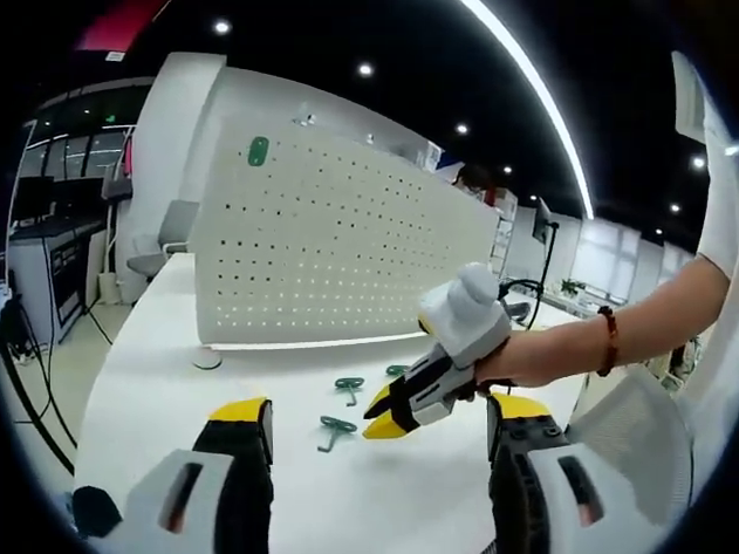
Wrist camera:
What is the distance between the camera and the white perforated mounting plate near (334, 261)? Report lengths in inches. around 16.5 in
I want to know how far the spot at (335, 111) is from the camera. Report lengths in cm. around 254.3 cm
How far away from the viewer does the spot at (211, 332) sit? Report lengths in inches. around 13.1 in
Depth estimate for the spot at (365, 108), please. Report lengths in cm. around 274.4 cm
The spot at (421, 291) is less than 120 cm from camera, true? yes
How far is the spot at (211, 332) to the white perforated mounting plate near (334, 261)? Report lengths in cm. around 24.1 cm
